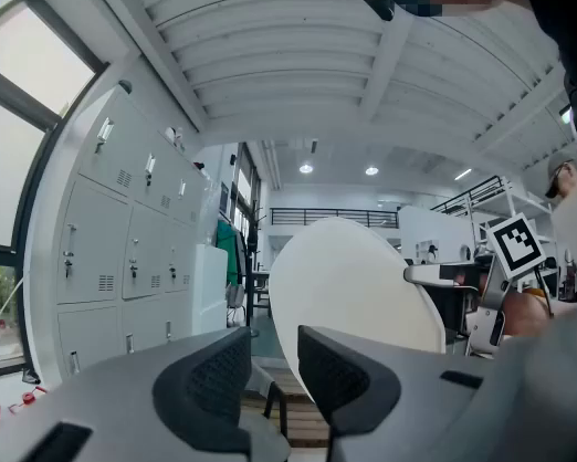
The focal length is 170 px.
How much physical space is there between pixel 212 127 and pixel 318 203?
5.561m

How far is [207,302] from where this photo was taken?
1.182 meters

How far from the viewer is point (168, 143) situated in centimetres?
80.8

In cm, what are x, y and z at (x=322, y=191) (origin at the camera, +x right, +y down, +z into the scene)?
(141.2, -165.0, 695.4)

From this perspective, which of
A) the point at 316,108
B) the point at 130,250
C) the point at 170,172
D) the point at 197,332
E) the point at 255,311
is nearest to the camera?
the point at 130,250

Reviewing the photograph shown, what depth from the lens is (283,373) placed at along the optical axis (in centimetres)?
121.5

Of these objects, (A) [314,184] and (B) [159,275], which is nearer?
(B) [159,275]

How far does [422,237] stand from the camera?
5512 mm

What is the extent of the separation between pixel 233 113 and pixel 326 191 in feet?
18.302

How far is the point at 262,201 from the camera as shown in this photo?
673.9cm

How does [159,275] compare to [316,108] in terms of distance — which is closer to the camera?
[159,275]

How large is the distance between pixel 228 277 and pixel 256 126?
1905 mm

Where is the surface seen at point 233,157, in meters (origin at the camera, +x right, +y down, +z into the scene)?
(-1.041, -1.453, 3.052)

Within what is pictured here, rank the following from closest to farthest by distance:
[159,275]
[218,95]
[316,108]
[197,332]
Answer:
[159,275] < [197,332] < [218,95] < [316,108]

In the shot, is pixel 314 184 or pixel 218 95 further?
pixel 314 184

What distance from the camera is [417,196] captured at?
6424mm

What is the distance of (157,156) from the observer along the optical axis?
0.735 m

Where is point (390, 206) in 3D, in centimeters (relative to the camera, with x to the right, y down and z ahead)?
(436.1, -111.4, 666.2)

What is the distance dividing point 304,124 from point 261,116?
529 millimetres

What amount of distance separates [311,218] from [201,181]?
19.681 ft

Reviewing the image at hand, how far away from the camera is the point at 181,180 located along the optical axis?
975 mm

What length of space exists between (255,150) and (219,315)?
17.158 ft

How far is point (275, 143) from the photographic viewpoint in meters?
5.249
